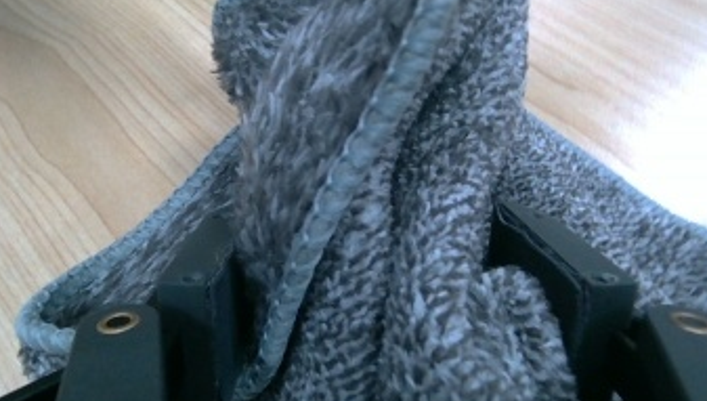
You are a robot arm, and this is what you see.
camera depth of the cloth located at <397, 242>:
72mm
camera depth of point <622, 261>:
103mm
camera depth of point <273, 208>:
72mm
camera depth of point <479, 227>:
75mm
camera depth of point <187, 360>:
66mm
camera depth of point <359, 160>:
64mm
